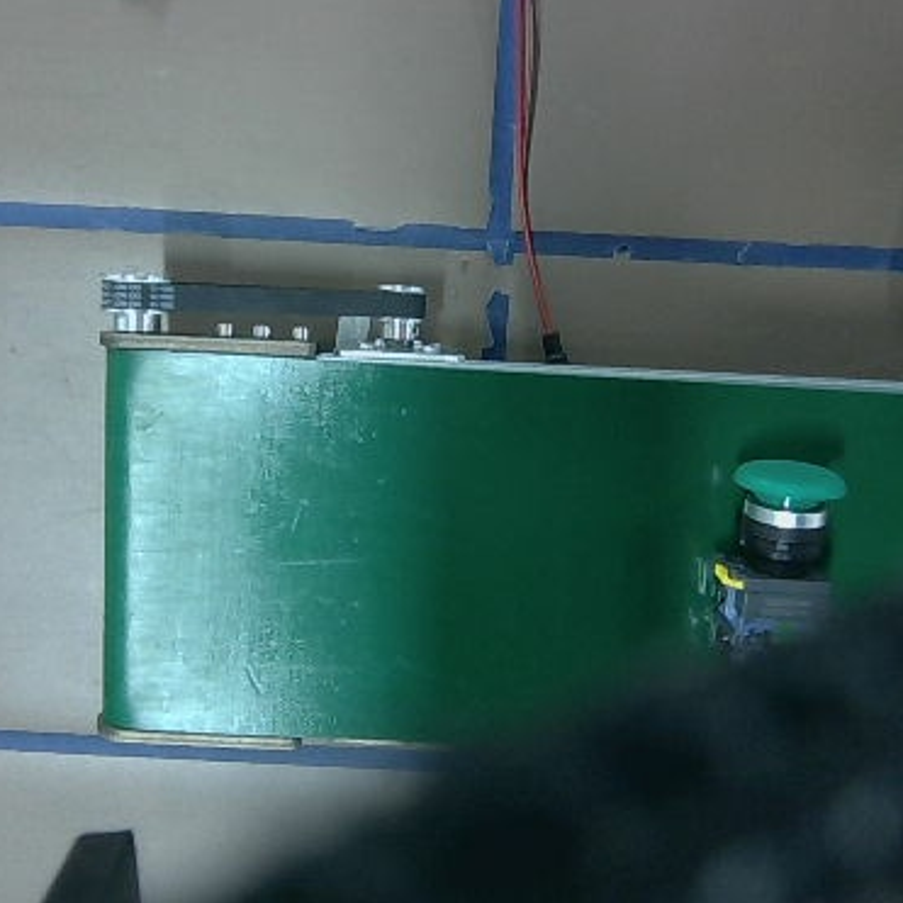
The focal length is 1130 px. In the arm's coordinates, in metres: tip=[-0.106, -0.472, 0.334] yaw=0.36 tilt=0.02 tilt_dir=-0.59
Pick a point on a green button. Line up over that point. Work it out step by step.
Green button: pixel (780, 483)
Spot straight below the gripper: (471, 849)
Error right in the image ≈ 0.132 m
Error up in the image ≈ 0.010 m
Image right, in the arm's axes = (cos(yaw), sin(yaw)) = (cos(0.36), sin(0.36)) = (0.936, 0.352)
Image up, in the arm's axes = (-sin(yaw), cos(yaw)) = (-0.352, 0.936)
Move = error right · image right + error up · image up = 0.132 · (0.936, 0.352) + 0.010 · (-0.352, 0.936) = (0.120, 0.056) m
Goal = tip + move = (-0.106, -0.472) + (0.120, 0.056) = (0.014, -0.416) m
Length of the move = √(0.120² + 0.056²) = 0.132 m
Lined up before moving (within 0.02 m)? 0.132 ≥ 0.02, so no
